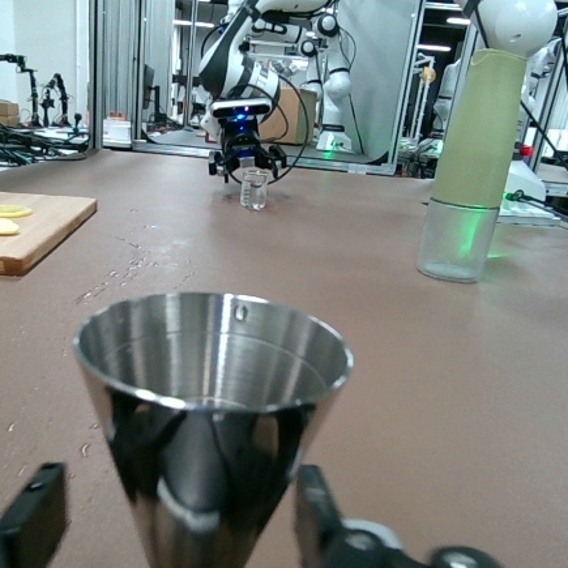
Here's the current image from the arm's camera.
the metal cup seen at x=213, y=389 left or right of hand = Right
up/down move to align with the metal cup seen at x=213, y=389 (tool frame) = Up by 49 mm
